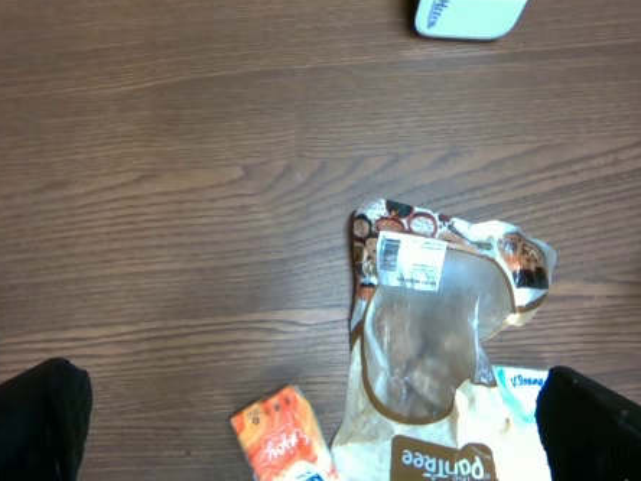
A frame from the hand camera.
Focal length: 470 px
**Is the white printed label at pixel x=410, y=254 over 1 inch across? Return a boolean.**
True

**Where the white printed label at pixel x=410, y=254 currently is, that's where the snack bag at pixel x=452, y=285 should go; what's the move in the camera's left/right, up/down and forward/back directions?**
1.0 inches to the left, then 0.8 inches up, then 0.5 inches forward

